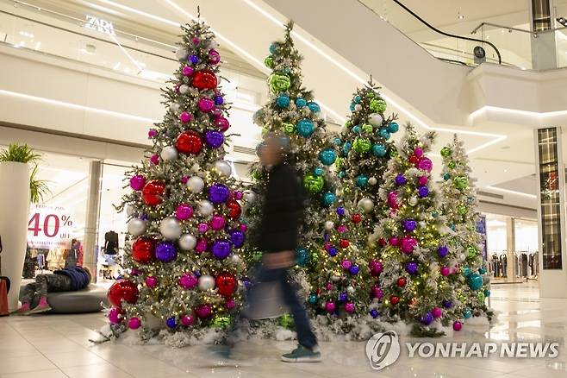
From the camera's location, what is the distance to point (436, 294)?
5.12m

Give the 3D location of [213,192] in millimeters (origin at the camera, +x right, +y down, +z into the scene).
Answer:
(-696, 38, 4715)

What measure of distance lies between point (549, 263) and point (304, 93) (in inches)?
353

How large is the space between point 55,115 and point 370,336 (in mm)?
8236

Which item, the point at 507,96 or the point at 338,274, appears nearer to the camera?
the point at 338,274

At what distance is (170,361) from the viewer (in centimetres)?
358

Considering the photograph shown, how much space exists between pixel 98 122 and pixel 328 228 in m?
7.29

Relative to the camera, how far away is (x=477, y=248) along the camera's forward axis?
7.06 meters

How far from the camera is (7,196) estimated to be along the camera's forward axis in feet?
21.9

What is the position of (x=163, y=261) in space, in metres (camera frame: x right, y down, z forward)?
(-1.14, 0.69, 4.53)

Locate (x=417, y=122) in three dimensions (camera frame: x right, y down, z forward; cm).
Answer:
(296, -147, 1050)

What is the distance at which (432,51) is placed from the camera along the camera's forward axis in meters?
10.5

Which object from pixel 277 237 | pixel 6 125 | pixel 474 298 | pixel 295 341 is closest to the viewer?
pixel 277 237

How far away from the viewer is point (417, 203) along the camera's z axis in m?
5.30

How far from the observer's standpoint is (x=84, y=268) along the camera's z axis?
796 cm

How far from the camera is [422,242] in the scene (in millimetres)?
5211

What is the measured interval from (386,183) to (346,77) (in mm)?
4273

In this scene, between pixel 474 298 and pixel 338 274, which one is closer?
pixel 338 274

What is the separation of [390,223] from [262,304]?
93.8 inches

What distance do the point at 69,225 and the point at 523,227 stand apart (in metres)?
23.6

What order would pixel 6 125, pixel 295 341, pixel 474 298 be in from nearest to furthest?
pixel 295 341
pixel 474 298
pixel 6 125

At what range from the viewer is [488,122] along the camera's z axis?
1059 cm

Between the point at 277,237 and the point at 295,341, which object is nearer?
the point at 277,237
